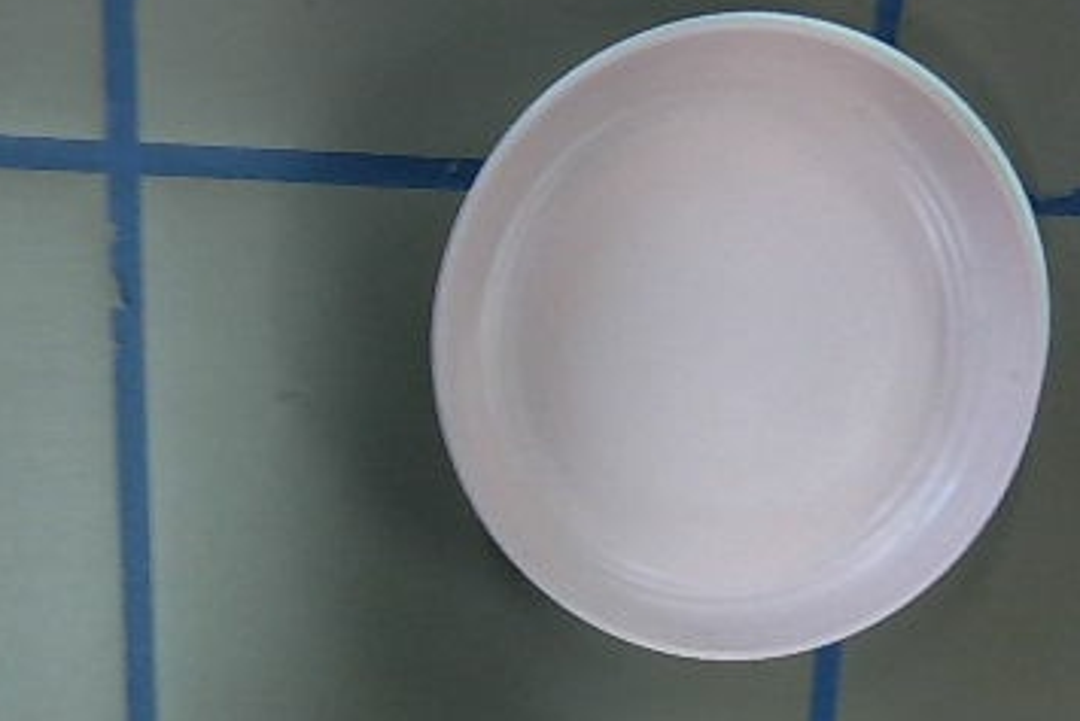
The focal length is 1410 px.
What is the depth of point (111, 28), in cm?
43.2
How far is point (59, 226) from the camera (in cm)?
44.4
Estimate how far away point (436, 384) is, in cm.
43.8
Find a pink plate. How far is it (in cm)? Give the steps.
Location: (740, 311)
Edges: (675, 652), (802, 20)
Size in the image = sqrt((802 - 675)^2 + (652 - 20)^2) = 645 px
Physical size ≈ 20.6 cm
Distance from the camera = focal length * physical size / size in the image = 1410 * 20.6 / 645 = 45.0 cm
